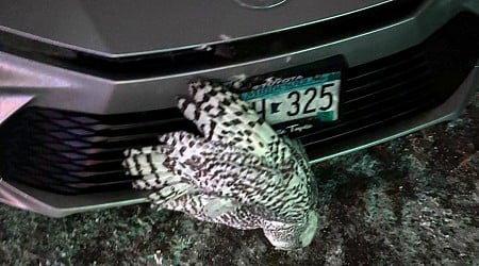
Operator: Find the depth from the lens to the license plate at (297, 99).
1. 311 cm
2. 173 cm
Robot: 1. 311 cm
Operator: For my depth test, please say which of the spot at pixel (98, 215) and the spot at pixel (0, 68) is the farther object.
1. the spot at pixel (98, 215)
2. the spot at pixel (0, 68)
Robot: 1. the spot at pixel (98, 215)
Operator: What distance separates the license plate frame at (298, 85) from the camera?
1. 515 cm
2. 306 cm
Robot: 2. 306 cm
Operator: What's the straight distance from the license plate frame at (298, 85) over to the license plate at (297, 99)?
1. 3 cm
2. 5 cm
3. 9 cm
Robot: 2. 5 cm
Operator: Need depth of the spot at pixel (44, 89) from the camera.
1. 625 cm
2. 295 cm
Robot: 2. 295 cm
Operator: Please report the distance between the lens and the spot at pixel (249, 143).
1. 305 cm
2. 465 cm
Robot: 1. 305 cm
